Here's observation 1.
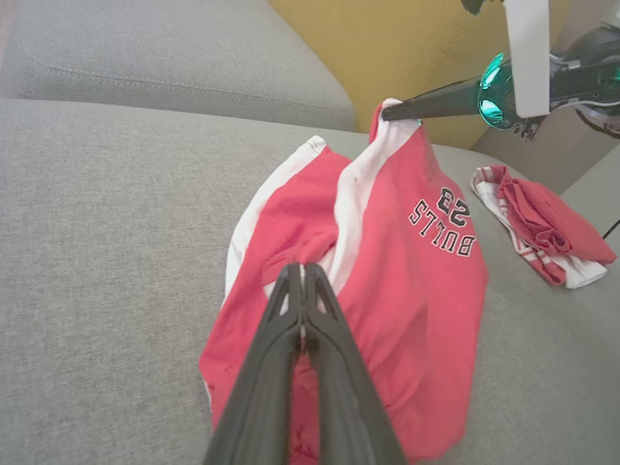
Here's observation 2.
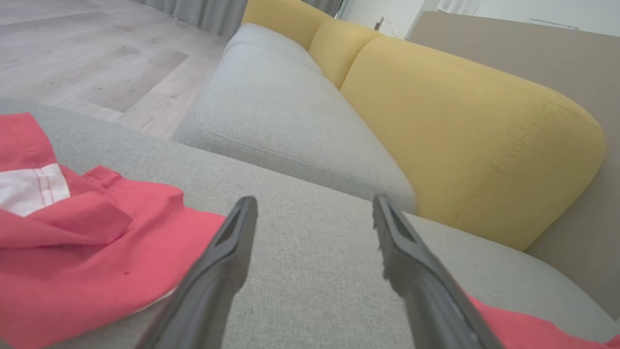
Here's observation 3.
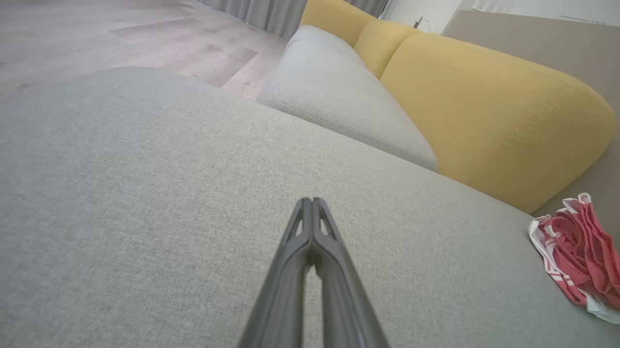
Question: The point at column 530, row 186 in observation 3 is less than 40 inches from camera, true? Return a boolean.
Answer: true

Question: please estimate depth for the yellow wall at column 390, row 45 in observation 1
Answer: roughly 24.5 inches

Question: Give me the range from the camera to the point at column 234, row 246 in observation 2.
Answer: roughly 3.2 inches

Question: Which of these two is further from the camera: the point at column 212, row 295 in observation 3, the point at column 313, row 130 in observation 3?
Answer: the point at column 313, row 130 in observation 3

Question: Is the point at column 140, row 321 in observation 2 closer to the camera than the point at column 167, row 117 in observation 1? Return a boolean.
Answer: true

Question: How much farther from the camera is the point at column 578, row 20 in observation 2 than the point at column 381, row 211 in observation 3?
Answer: 32.6 inches

